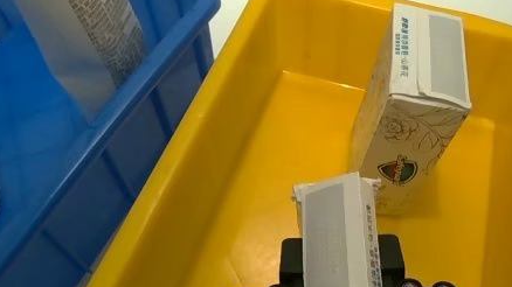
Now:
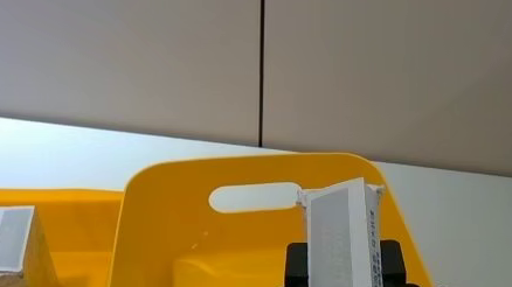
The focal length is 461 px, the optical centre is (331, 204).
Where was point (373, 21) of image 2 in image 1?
out of view
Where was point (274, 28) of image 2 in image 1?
out of view
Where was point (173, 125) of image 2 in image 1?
out of view
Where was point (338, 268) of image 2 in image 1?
moved
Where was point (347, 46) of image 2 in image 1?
out of view
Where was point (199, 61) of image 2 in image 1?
out of view
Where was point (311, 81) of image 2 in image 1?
out of view
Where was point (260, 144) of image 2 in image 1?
out of view
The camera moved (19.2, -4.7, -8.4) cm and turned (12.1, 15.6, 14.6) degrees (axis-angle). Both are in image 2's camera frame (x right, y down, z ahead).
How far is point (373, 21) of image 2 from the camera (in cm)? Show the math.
In image 1: out of view, so can't triangulate
Estimated depth ≈ 44.6 cm
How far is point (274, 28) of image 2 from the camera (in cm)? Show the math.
In image 1: out of view, so can't triangulate
Estimated depth ≈ 45.2 cm
